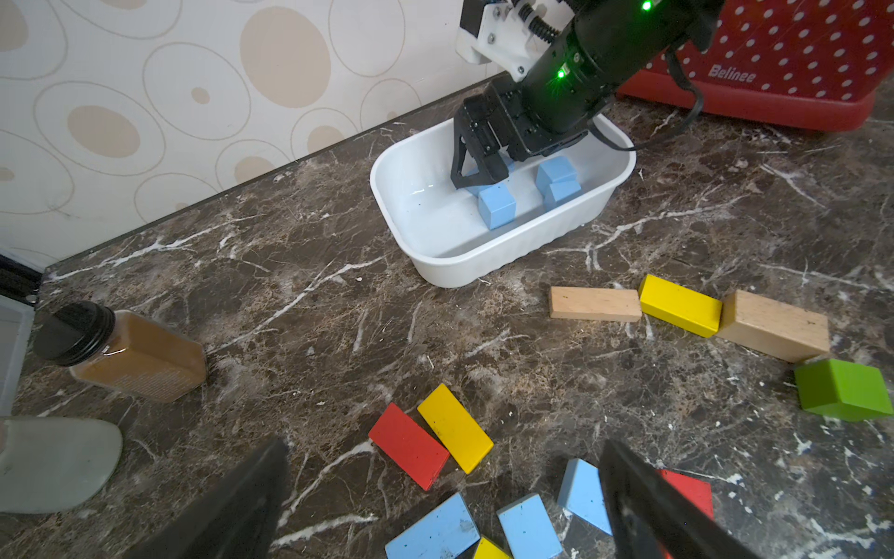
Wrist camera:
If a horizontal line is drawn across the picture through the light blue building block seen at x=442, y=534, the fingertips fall above it.
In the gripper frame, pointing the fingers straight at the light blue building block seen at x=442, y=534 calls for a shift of 0.1 cm left and 15.2 cm down.
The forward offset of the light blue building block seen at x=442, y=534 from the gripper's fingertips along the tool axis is 5.3 cm.
